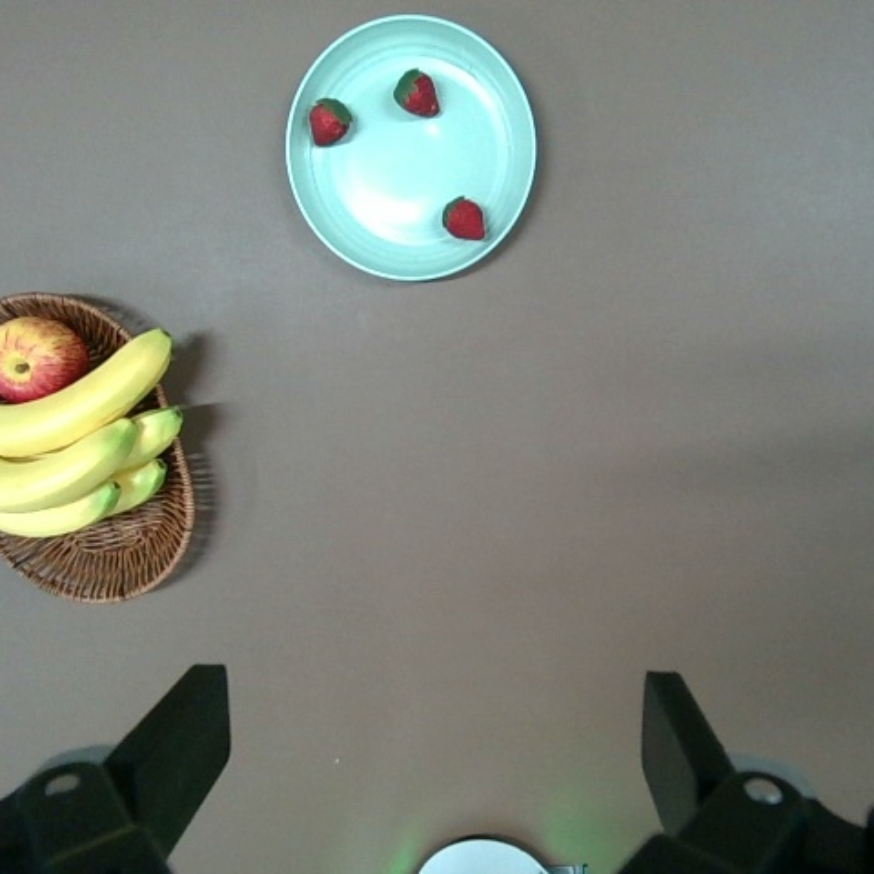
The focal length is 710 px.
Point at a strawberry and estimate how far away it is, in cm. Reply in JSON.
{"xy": [416, 95], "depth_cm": 54.1}
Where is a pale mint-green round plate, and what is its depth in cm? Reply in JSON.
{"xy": [372, 192], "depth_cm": 58.0}
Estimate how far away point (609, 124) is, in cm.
56.6
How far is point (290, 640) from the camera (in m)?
0.675
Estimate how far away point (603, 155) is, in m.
0.571
